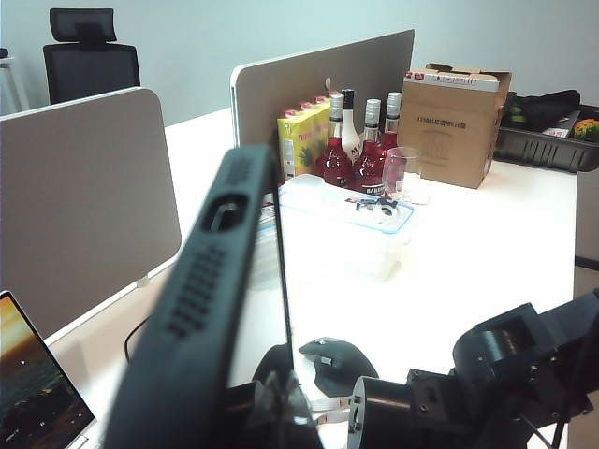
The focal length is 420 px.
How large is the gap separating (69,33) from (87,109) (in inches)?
76.39

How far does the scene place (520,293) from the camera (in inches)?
31.27

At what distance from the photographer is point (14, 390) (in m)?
0.467

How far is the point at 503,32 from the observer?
1.911 meters

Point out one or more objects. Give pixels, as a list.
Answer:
- black phone [201,310]

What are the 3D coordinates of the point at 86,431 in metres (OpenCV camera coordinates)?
(-0.273, 0.255, 0.527)

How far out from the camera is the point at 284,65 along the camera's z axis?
100.3 cm

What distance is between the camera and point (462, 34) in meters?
1.985

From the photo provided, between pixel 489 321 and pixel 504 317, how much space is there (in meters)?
0.011

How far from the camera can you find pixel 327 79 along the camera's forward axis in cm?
119.5

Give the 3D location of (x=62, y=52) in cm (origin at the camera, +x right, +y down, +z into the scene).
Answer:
(-125.7, -88.7, 218.6)

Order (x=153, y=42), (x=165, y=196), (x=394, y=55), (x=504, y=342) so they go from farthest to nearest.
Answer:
(x=153, y=42) → (x=394, y=55) → (x=165, y=196) → (x=504, y=342)

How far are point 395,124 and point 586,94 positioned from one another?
1400 mm

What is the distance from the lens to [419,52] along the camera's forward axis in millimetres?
2105

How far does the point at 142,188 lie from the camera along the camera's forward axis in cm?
72.8

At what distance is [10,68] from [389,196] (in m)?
3.604

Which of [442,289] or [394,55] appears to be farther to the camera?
[394,55]
